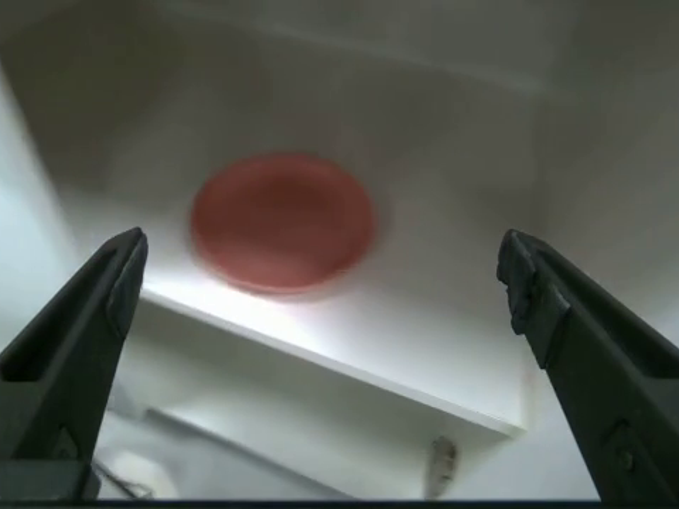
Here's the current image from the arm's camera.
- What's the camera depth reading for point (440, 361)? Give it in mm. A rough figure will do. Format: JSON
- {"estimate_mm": 354}
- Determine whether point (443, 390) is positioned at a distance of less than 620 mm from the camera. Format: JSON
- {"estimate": true}
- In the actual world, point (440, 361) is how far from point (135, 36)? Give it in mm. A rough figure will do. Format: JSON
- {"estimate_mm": 513}
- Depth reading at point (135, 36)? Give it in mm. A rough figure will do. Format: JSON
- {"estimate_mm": 542}
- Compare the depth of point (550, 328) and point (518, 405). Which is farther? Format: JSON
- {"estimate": "point (518, 405)"}
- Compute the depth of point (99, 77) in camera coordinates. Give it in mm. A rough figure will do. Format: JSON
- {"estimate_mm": 504}
